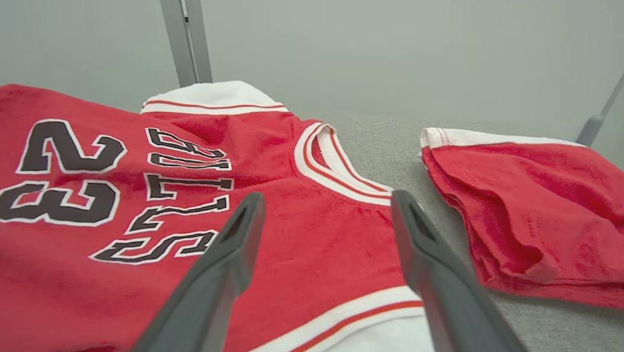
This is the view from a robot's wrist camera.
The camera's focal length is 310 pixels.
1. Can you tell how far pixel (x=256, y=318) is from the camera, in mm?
Close to 163 mm.
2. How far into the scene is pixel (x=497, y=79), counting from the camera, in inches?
Maybe 28.1 in.
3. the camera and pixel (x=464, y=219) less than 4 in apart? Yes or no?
No
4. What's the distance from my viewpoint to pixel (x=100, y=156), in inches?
That's 8.9 in.
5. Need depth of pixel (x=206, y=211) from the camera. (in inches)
It's 8.9 in away.
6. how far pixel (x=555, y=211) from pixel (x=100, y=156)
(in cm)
They're about 30.9 cm apart.
